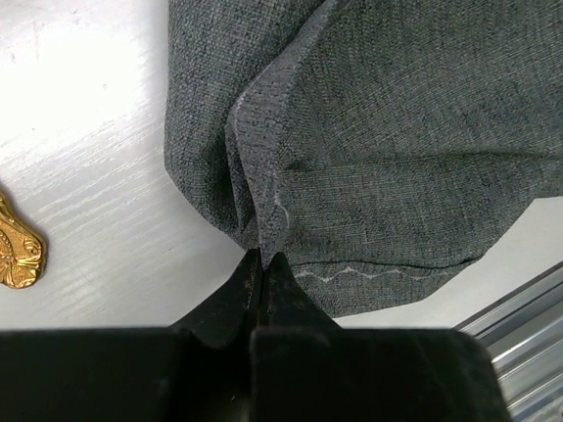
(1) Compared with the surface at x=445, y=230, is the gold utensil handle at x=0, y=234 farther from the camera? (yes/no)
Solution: No
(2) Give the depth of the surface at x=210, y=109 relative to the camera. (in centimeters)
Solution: About 13.2cm
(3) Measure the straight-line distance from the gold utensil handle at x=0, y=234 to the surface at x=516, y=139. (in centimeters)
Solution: About 21.0cm
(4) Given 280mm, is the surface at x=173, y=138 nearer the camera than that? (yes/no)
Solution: Yes
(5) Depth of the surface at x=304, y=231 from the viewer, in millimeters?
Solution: About 159mm
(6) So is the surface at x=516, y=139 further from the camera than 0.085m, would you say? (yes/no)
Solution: Yes
